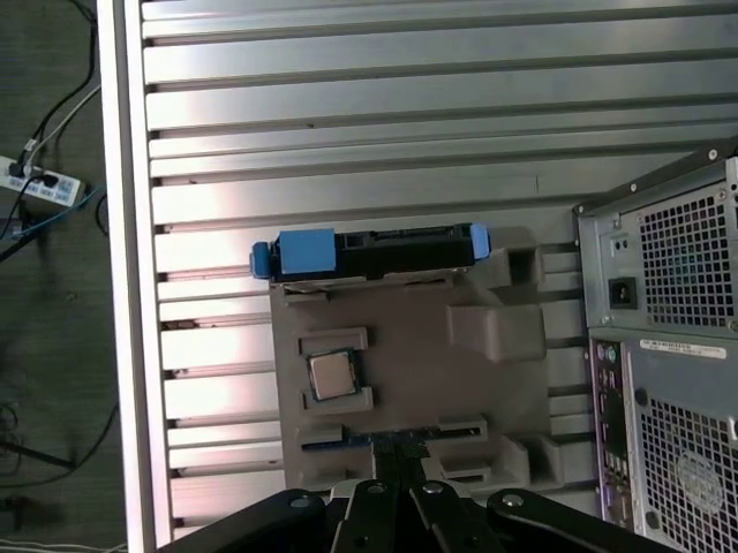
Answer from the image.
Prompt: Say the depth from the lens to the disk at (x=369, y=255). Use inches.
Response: 8.8

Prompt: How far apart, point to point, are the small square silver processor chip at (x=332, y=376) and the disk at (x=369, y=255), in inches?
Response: 6.3

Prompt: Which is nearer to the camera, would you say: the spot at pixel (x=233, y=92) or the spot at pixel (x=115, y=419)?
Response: spot at pixel (x=233, y=92)

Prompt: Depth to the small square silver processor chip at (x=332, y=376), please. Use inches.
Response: 14.0

